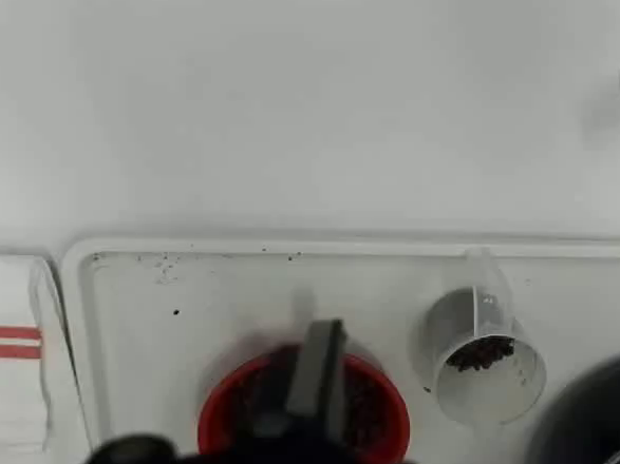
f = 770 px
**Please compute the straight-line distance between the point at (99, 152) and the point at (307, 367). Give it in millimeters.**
465 mm.

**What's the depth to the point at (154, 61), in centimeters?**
54.2 cm.

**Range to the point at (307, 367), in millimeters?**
135 mm.

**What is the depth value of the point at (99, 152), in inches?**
22.4 in.

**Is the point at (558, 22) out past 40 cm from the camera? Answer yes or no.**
Yes.

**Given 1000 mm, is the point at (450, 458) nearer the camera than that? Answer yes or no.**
Yes.

